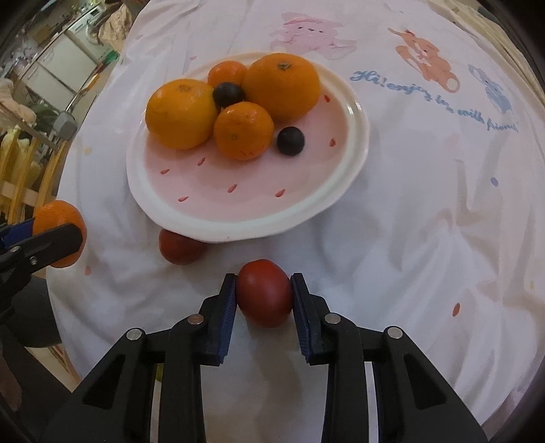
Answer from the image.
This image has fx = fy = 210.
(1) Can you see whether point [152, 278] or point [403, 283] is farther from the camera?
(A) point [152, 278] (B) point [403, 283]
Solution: A
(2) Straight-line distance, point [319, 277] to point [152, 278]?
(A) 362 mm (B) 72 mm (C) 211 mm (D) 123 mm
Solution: D
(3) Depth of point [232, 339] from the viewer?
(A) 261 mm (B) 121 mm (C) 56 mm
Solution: B
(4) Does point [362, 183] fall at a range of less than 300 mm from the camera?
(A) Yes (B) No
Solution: A
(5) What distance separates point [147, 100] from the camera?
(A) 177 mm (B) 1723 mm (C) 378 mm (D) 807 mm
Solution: A
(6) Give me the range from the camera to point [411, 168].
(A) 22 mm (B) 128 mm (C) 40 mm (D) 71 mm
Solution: B
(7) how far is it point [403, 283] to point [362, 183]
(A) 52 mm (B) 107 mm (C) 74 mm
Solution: C
